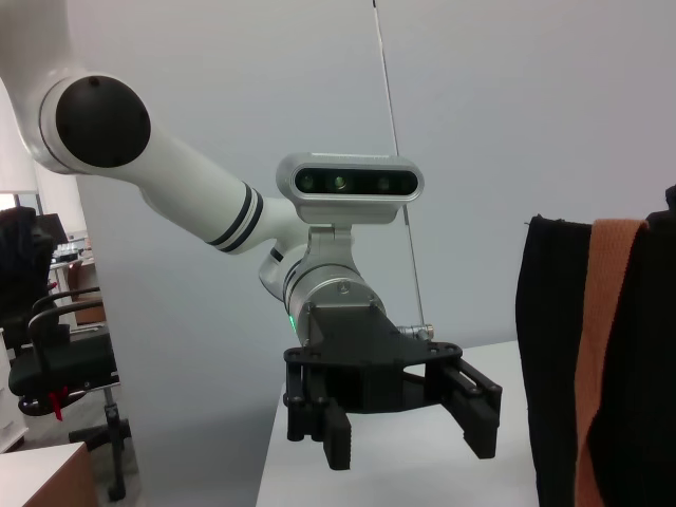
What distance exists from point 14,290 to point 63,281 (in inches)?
70.35

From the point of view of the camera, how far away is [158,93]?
78.6cm

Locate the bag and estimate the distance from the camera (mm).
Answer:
(634, 370), 300 mm

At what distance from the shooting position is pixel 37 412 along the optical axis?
7.817ft

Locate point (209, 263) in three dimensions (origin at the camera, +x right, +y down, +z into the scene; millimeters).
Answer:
(-173, 11, 814)

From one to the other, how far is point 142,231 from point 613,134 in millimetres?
605

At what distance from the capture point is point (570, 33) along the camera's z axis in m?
0.80

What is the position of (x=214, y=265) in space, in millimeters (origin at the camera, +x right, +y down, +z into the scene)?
(-166, 13, 815)

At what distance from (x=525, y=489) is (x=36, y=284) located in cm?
415.2

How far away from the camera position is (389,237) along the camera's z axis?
821mm

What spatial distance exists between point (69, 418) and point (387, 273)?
2972 mm

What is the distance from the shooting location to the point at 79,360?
251.1 cm

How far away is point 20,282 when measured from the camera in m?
3.88

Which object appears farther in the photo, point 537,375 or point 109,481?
point 109,481

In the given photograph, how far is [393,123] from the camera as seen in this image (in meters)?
0.80

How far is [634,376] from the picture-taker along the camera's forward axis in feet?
0.98

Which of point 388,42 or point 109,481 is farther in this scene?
point 109,481

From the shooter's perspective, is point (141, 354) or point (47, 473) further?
point (47, 473)
